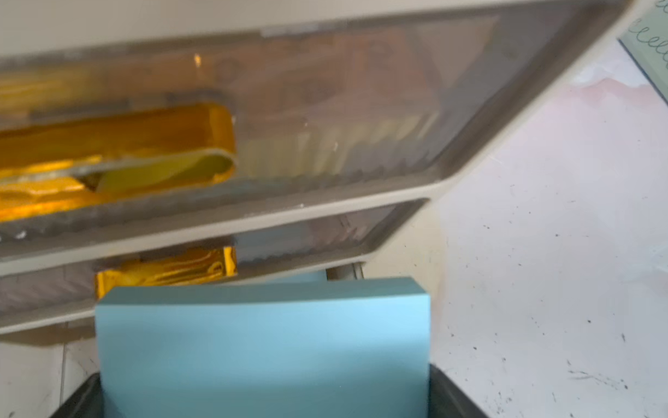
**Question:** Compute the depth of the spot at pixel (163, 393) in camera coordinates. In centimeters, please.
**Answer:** 8.1cm.

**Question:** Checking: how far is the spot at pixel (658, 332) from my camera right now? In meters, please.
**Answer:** 0.323m.

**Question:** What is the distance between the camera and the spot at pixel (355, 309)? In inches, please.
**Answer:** 3.4in.

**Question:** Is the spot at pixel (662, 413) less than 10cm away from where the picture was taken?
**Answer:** No.

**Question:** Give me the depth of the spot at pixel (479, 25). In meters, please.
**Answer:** 0.068m.

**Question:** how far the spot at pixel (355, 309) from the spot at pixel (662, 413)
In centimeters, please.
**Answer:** 31.3cm.

